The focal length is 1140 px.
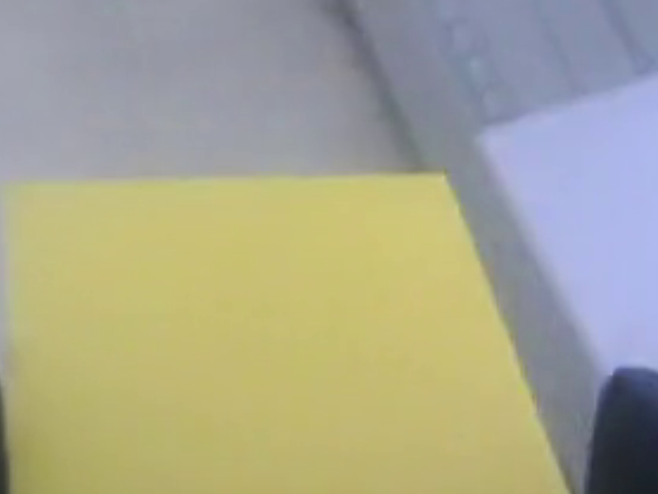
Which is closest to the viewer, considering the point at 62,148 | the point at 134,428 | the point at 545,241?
the point at 134,428

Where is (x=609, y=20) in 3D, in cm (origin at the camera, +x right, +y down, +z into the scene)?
(7.6, -6.1, 30.8)

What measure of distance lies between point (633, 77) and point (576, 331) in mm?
77

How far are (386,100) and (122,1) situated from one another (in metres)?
0.081

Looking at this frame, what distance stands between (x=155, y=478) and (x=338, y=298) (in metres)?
0.027

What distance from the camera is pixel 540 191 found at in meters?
0.278

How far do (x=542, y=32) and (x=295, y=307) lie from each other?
19.8cm

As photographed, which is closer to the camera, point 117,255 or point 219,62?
point 117,255

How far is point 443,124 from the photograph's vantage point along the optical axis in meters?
0.297

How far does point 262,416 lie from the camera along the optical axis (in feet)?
0.385

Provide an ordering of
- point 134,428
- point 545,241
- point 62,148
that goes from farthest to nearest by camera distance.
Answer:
1. point 62,148
2. point 545,241
3. point 134,428

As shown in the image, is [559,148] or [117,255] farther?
[559,148]

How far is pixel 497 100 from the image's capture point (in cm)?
28.8

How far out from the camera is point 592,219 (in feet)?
0.912

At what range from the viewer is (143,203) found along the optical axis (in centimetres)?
12.9

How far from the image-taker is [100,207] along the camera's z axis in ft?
0.420

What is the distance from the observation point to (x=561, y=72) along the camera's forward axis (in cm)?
29.7

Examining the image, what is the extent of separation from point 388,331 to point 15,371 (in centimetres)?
3.9

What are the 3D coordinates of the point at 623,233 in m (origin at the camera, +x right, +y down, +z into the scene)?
(0.071, -0.003, 0.278)

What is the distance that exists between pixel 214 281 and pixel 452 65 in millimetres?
180

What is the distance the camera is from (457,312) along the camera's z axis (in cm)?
12.9

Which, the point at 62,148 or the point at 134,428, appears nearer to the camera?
the point at 134,428

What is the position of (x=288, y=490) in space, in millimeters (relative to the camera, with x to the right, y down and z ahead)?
(-4, 24, 114)
